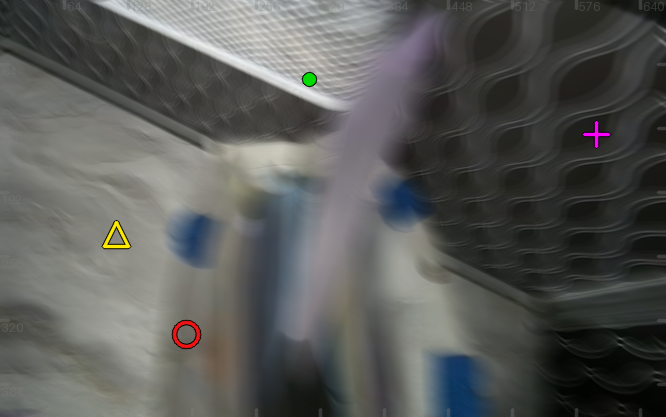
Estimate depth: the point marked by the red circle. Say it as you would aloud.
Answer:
one hundred ninety-five millimetres
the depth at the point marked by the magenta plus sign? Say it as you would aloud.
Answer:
two hundred eighty-four millimetres
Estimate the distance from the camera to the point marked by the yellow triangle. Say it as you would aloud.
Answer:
three hundred ninety-five millimetres
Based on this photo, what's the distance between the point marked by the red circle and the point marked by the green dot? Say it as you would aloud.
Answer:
one hundred eighty-six millimetres
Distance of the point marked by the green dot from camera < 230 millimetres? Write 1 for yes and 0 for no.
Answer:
1
